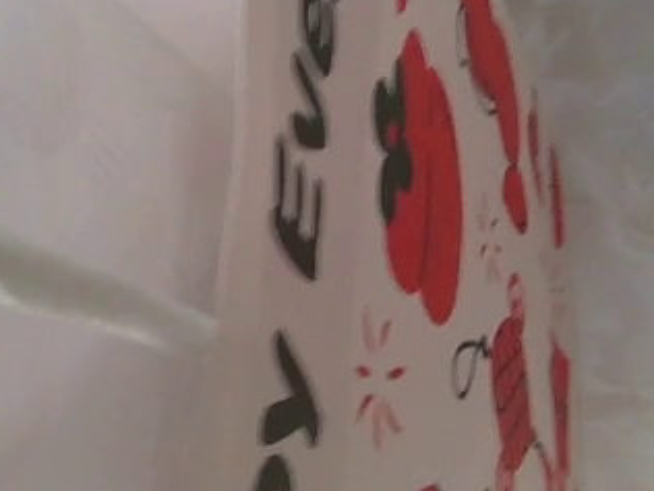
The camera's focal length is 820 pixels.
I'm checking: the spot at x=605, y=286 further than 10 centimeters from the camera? yes
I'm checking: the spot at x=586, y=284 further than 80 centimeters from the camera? no
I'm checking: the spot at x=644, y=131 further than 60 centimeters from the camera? no
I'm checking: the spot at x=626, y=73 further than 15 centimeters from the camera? yes
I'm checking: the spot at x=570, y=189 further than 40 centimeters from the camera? no
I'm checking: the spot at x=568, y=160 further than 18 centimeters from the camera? yes
